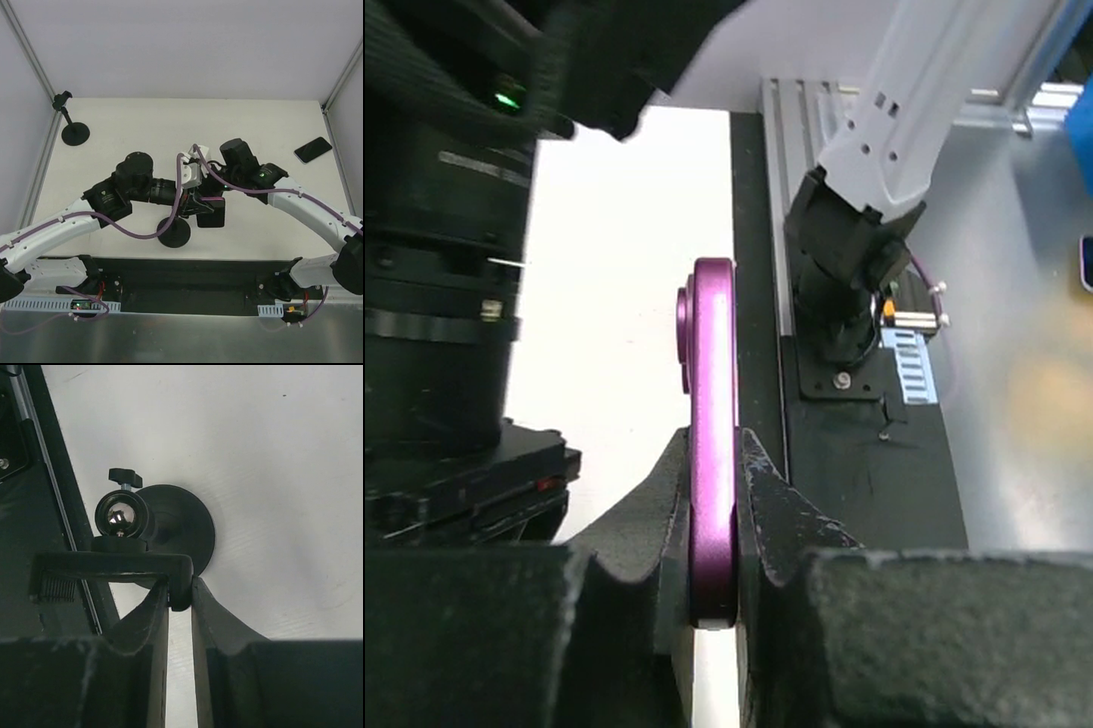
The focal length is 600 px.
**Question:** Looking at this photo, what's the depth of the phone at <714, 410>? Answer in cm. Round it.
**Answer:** roughly 11 cm

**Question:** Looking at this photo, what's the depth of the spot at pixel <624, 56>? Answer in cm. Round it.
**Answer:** roughly 14 cm

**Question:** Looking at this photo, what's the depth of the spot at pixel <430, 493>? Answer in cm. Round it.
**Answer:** roughly 13 cm

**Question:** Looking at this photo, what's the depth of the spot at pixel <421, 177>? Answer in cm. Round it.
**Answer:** roughly 14 cm

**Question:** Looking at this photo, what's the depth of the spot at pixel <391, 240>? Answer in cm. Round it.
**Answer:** roughly 14 cm

